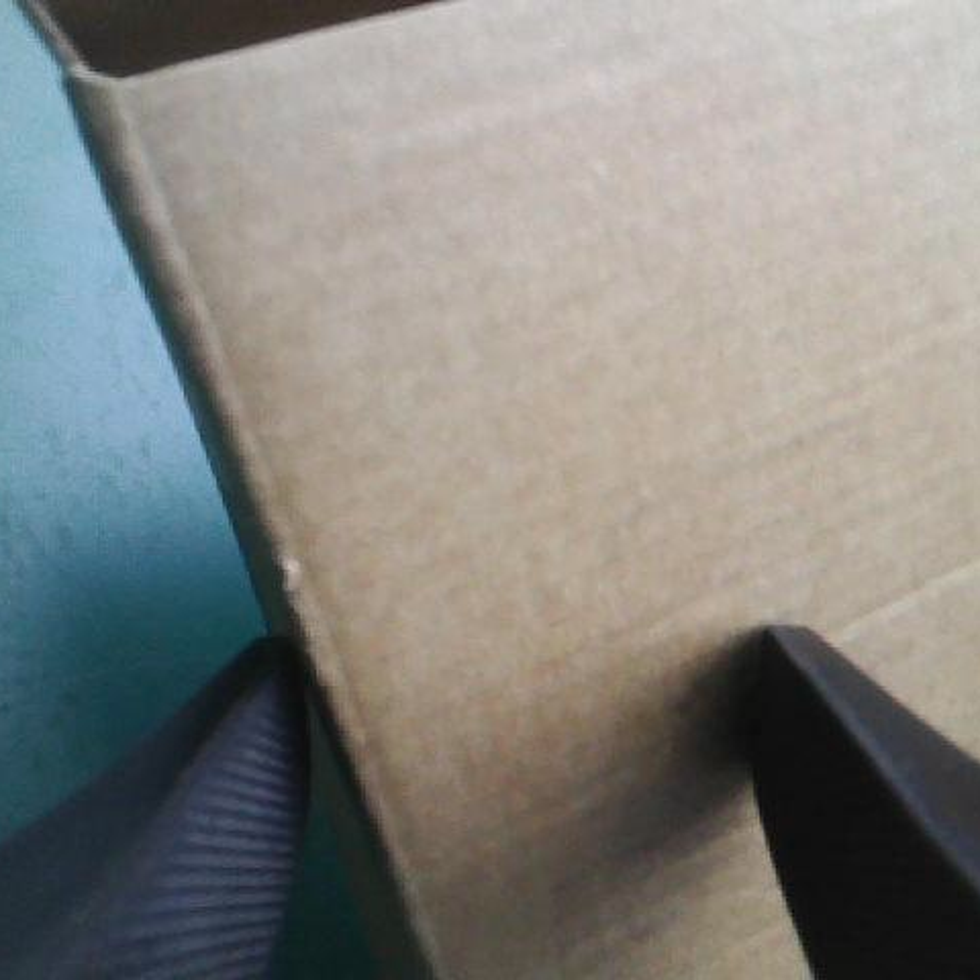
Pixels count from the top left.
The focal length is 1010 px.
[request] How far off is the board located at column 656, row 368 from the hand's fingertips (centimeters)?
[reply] 4.3
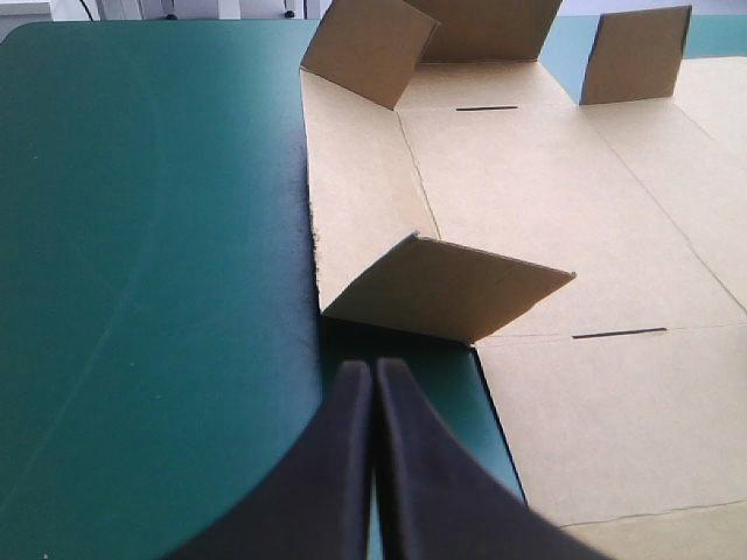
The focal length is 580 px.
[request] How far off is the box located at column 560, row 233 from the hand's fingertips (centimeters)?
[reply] 32.7
